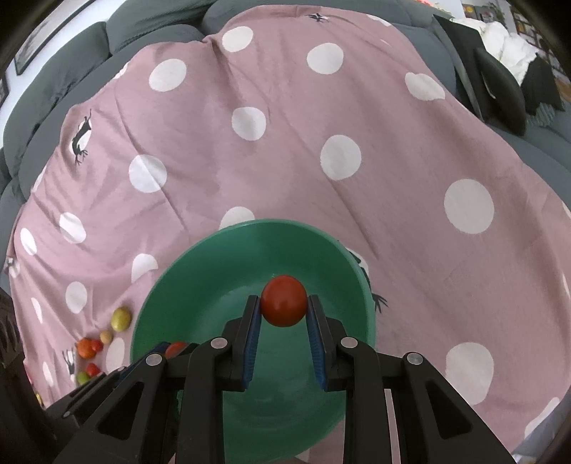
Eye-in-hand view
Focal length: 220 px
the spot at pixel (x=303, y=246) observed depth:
0.195 m
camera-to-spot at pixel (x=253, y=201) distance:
0.358 m
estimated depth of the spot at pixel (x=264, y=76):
0.301 m
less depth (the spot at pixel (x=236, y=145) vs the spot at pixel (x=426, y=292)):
the spot at pixel (x=426, y=292)
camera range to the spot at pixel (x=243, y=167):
0.359 m
